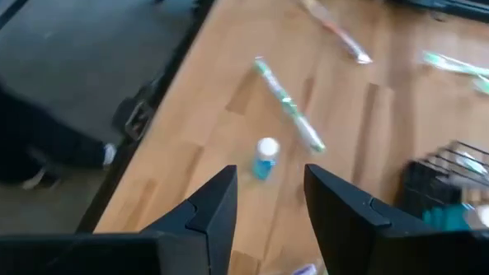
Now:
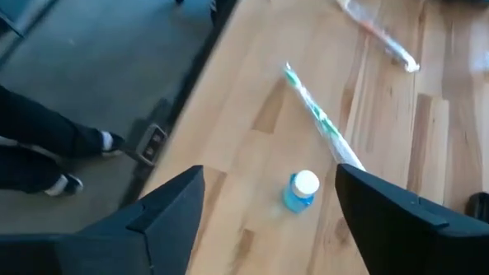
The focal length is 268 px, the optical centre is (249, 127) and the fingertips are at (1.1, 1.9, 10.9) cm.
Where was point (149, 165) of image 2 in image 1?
[135, 140]
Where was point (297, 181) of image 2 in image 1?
[261, 147]
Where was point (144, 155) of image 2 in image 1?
[131, 131]
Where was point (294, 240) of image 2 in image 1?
[261, 201]
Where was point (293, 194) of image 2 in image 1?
[260, 162]
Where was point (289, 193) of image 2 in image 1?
[257, 162]
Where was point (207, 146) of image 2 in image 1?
[186, 125]
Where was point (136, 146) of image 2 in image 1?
[125, 124]
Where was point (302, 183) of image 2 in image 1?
[264, 146]
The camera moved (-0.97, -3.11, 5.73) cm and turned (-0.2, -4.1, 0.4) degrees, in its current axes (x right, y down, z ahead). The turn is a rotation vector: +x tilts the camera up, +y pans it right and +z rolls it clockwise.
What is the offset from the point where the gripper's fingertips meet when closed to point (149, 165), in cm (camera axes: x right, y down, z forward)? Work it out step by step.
Match in image 1: (135, 140)
Lens distortion: small
Without the rotation = (135, 140) rotated by (0.2, 4.1, -0.4) degrees = (157, 139)
Disparity in y = 139 − 165 = -26 px
Pixels from centre = 139 − 127 = 12 px
Depth = (focal length × move down − pixels from centre × move ahead) / disparity = (268 × (-3.11) − 12 × 5.73) / (-26) = (-833.48 − 68.76) / (-26) = -902.24 / (-26) = 34.7 cm
Right of the camera = (x − centre x) × depth / focal length = (149 − 249) × 34.7 / 268 = -12.9 cm
Down from the camera = (y − centre y) × depth / focal length = (165 − 127) × 34.7 / 268 = 4.9 cm
Offset = (right, down, depth) − fingertips = (-12.9, 4.9, 34.7) − (1.1, 1.9, 10.9) = (-14.0, 3.0, 23.8) cm
Between the fingers? no
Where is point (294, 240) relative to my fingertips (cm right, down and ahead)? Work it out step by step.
Match in image 1: (261, 201)
Lens distortion: small
Without the rotation = (261, 201) rotated by (0.2, 4.1, -0.4) degrees = (281, 200)
Disparity in y = 200 − 240 = -40 px
Pixels from centre = 200 − 127 = 73 px
Depth = (focal length × move down − pixels from centre × move ahead) / disparity = (268 × (-3.11) − 73 × 5.73) / (-40) = (-833.48 − 418.29) / (-40) = -1251.77 / (-40) = 31.3 cm
Right of the camera ≈ 5.4 cm
Down from the camera ≈ 13.2 cm
Offset = (right, down, depth) − fingertips = (5.4, 13.2, 31.3) − (1.1, 1.9, 10.9) = (4.3, 11.3, 20.4) cm
Between the fingers? no
